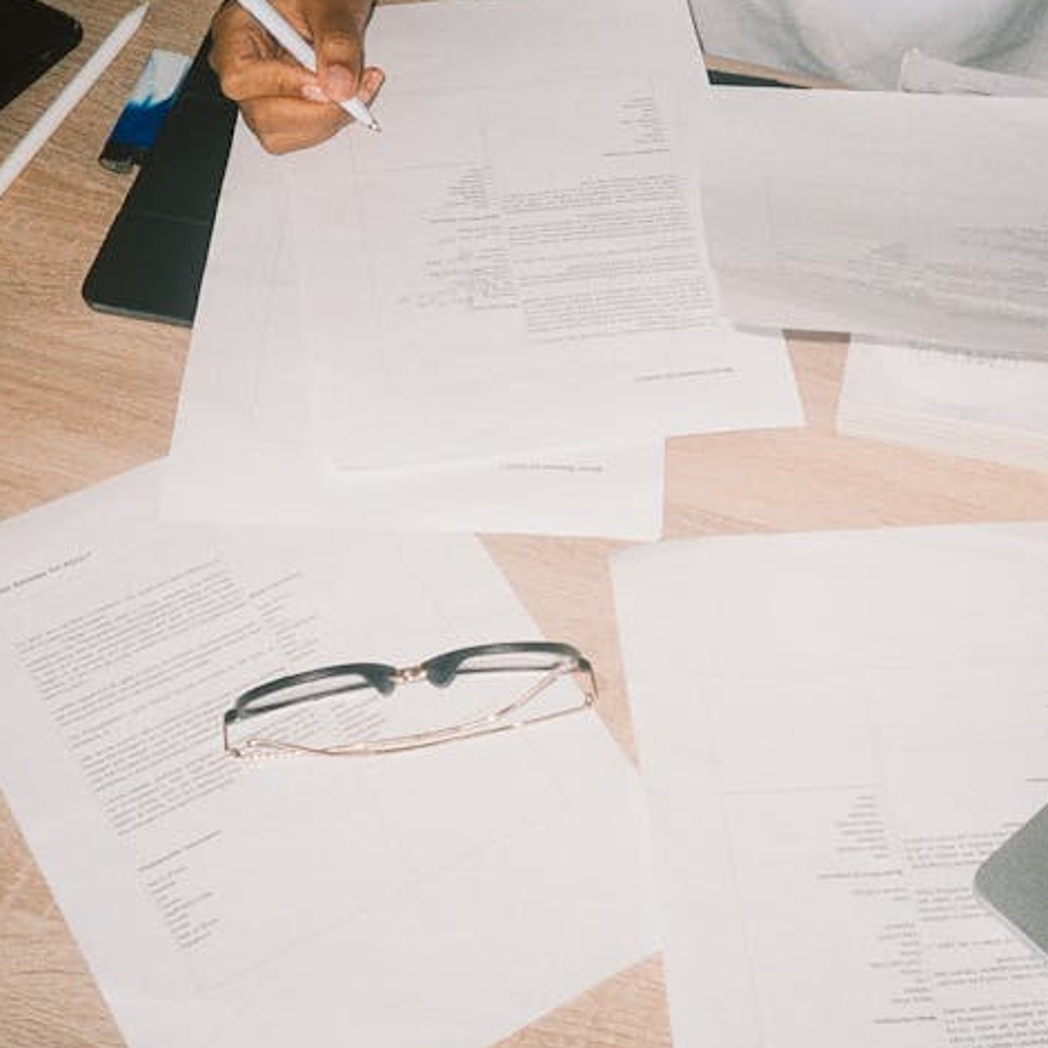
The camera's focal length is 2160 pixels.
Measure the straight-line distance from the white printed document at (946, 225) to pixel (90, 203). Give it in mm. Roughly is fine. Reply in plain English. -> Around 345mm, point to point.
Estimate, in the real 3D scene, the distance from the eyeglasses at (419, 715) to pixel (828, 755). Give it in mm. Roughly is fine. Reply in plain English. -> That's roughly 141mm.
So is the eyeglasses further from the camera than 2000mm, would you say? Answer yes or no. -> No
